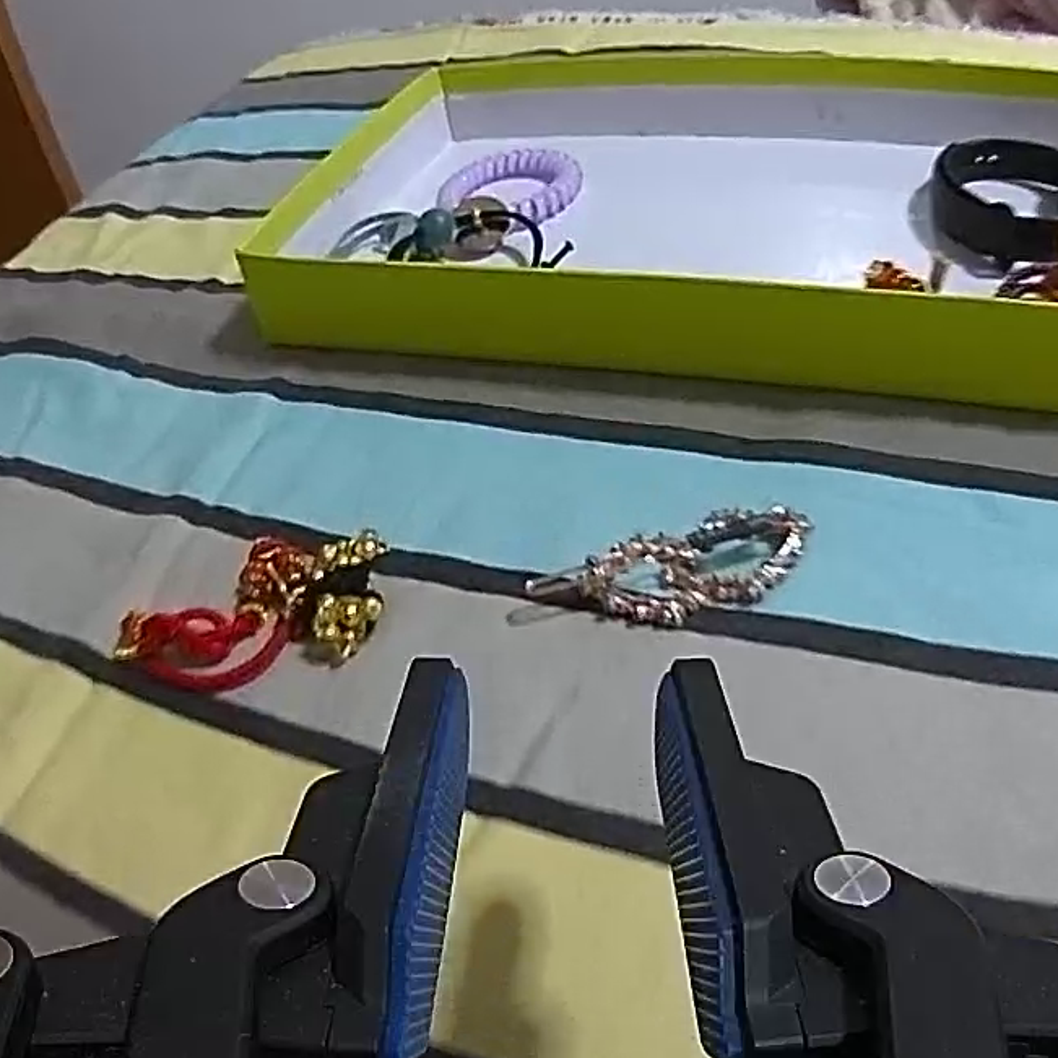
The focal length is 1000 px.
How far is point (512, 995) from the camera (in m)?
0.150
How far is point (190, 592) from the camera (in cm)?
23.4
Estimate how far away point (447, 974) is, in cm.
15.4
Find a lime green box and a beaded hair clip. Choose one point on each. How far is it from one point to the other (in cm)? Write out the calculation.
Lime green box: at (725, 343), depth ≈ 24.7 cm
Beaded hair clip: at (685, 568), depth ≈ 21.2 cm
Offset across the image ≈ 5.4 cm
Depth offset = 24.7 - 21.2 = 3.5 cm
Distance = √(offset across the image² + depth offset²) = √(5.4² + 3.5²) = 6.4 cm
